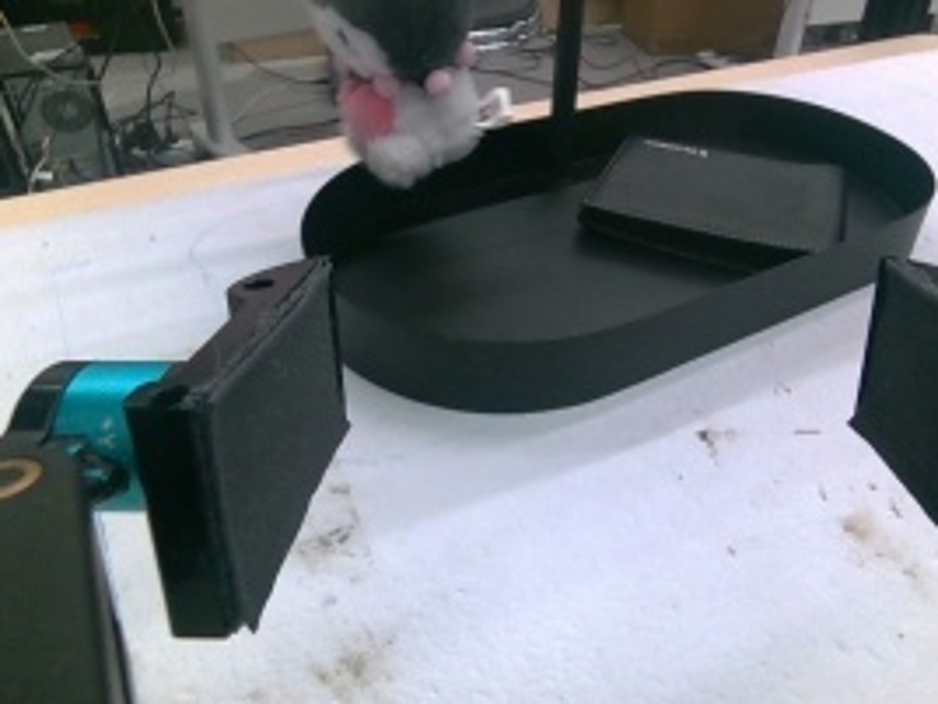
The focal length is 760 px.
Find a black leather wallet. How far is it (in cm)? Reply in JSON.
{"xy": [729, 208], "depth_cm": 34.3}
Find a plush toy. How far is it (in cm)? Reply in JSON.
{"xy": [397, 96], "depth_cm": 27.9}
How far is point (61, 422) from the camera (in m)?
0.076
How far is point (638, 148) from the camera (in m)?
0.387
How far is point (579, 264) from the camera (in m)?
0.326
